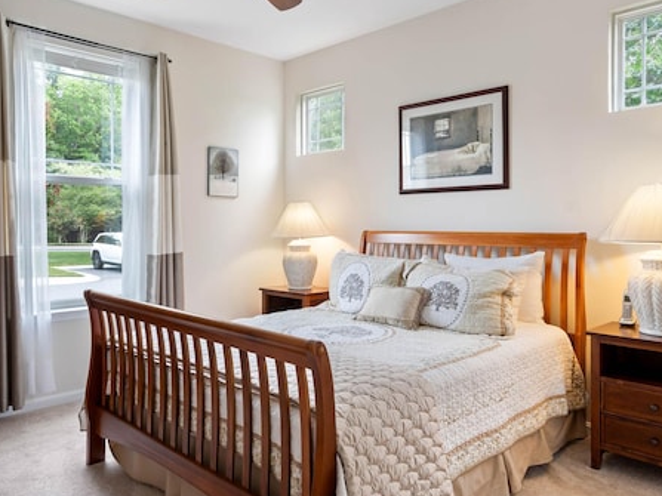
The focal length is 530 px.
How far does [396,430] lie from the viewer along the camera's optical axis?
73.3 inches

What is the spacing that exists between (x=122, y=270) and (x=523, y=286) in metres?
2.85

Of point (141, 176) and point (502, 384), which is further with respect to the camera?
point (141, 176)

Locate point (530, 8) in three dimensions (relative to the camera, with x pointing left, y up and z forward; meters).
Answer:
(-1.28, 1.55, 3.52)

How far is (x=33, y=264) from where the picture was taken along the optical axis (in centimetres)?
338

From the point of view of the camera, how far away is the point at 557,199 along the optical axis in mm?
3425

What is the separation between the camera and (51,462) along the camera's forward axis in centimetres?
269

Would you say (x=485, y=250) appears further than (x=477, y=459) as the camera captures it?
Yes

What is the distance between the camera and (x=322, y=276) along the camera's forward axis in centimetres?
479

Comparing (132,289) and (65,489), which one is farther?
(132,289)

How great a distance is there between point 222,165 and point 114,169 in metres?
0.96

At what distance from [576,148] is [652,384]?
4.67 ft

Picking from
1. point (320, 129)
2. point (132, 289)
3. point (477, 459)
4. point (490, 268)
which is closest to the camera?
point (477, 459)

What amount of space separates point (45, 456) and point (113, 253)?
1.64 meters

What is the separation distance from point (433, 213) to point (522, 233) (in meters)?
0.69

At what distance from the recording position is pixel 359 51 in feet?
14.7

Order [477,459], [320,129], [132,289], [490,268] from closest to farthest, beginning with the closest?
[477,459], [490,268], [132,289], [320,129]

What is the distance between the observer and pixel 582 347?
318 cm

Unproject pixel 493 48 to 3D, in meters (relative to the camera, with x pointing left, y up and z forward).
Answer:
(-1.10, 1.36, 3.68)

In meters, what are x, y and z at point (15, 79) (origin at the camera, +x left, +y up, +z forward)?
(2.07, 1.11, 3.28)

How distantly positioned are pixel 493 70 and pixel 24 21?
319cm

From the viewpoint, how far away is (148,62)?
13.1 ft

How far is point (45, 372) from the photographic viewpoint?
11.4 feet
